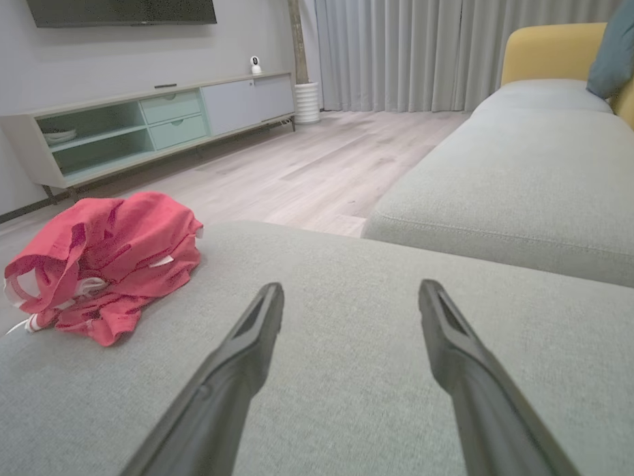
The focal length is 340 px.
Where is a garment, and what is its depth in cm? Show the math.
Position in the image: (111, 256)
Opposite edges: (29, 330), (174, 201)
Size in pixels = sqrt((174 - 29)**2 + (330 - 201)**2) = 194 px
Physical size ~ 21.8 cm
Distance from the camera = focal length * physical size / size in pixels = 340 * 21.8 / 194 = 38.2 cm
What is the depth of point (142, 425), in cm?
25.1
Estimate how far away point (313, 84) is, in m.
3.33
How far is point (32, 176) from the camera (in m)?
1.78
